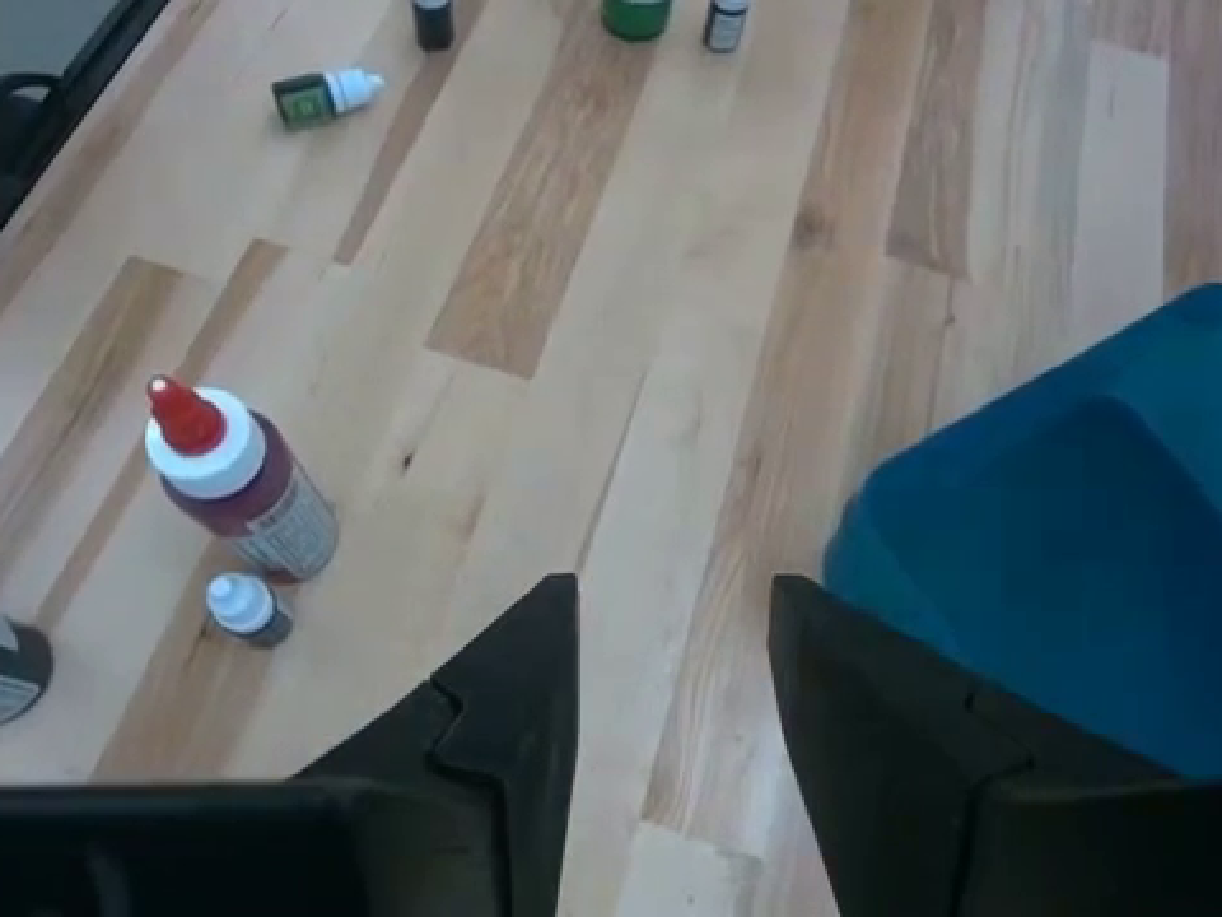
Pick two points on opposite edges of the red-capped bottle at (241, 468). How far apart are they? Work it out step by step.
Actual span ≈ 3.3 cm
Edges: (201, 521), (274, 426)
Span in pixels = √((274 - 201)² + (521 - 426)²) = 120 px
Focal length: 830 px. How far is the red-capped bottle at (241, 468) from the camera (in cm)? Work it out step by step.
Distance from the camera = focal length × actual span / span in pixels = 830 × 3.3 / 120 = 22.8 cm
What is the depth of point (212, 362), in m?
0.329
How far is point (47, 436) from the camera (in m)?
0.312
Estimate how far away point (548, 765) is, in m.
0.080
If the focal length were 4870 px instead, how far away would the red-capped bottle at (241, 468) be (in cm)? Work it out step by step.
Distance from the camera = focal length × actual span / span in pixels = 4870 × 3.3 / 120 = 133.9 cm
